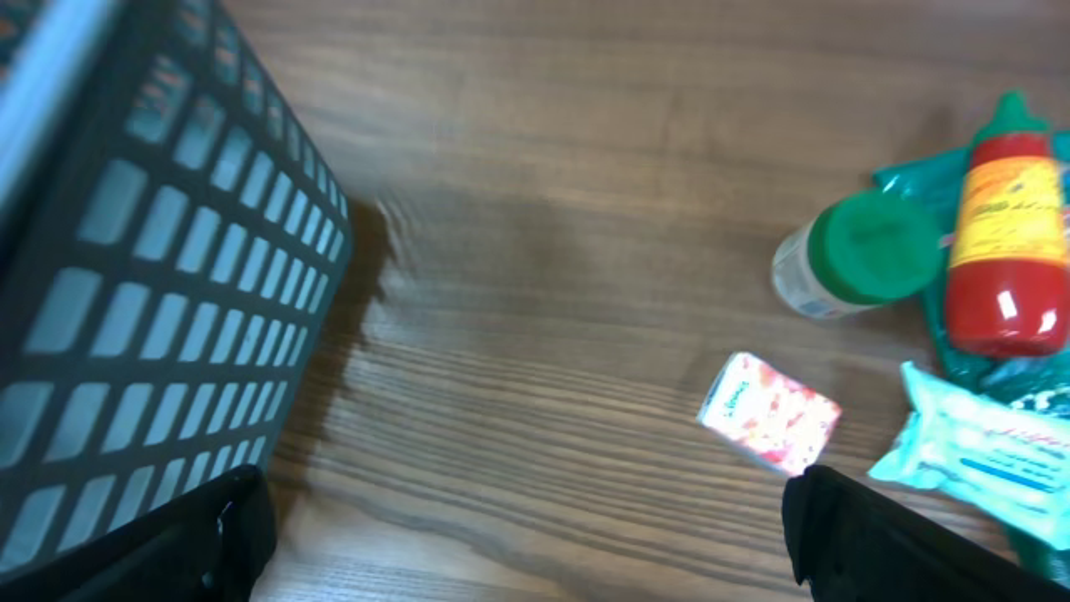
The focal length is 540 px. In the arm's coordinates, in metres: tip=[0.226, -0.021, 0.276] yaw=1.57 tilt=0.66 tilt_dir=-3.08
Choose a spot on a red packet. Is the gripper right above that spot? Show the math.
Red packet: at (766, 412)
Spot straight below the gripper: (552, 433)
Error right in the picture ≈ 0.139 m
Error up in the picture ≈ 0.016 m
Picture right, in the arm's axes = (cos(yaw), sin(yaw)) = (cos(1.57), sin(1.57)) = (0.001, 1.000)
Picture up, in the arm's axes = (-sin(yaw), cos(yaw)) = (-1.000, 0.001)
Move = error right · picture right + error up · picture up = 0.139 · (0.001, 1.000) + 0.016 · (-1.000, 0.001) = (-0.016, 0.139) m
Target = tip + move = (0.226, -0.021) + (-0.016, 0.139) = (0.210, 0.118) m
Length of the move = √((-0.016)² + 0.139²) = 0.140 m
Lined up (within 0.02 m)? 0.140 ≥ 0.02, so no
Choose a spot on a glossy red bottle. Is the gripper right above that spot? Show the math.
Glossy red bottle: at (1008, 283)
Spot straight below the gripper: (552, 433)
Error right in the picture ≈ 0.276 m
Error up in the picture ≈ 0.092 m
Picture right, in the arm's axes = (cos(yaw), sin(yaw)) = (cos(1.57), sin(1.57)) = (0.001, 1.000)
Picture up, in the arm's axes = (-sin(yaw), cos(yaw)) = (-1.000, 0.001)
Move = error right · picture right + error up · picture up = 0.276 · (0.001, 1.000) + 0.092 · (-1.000, 0.001) = (-0.092, 0.276) m
Target = tip + move = (0.226, -0.021) + (-0.092, 0.276) = (0.134, 0.255) m
Length of the move = √((-0.092)² + 0.276²) = 0.291 m
Lined up (within 0.02 m)? 0.291 ≥ 0.02, so no
